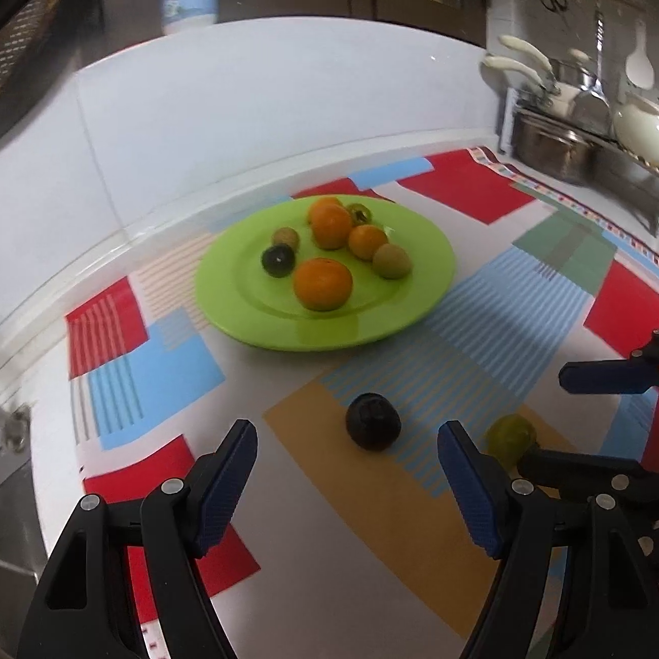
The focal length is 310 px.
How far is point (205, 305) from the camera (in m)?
0.21
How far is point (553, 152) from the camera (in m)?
0.43
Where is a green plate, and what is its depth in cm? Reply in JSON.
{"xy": [249, 309], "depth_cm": 21.9}
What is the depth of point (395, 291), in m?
0.23
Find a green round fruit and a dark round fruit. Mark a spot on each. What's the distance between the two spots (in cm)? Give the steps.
Green round fruit: pixel (511, 435), depth ~ 13.8 cm
Dark round fruit: pixel (372, 420), depth ~ 14.8 cm
Offset in the image plane ~ 7.1 cm
Depth offset = 14.8 - 13.8 = 1.0 cm
Total distance = sqrt(offset in the image plane**2 + depth offset**2) = sqrt(7.1**2 + 1.0**2) = 7.2 cm
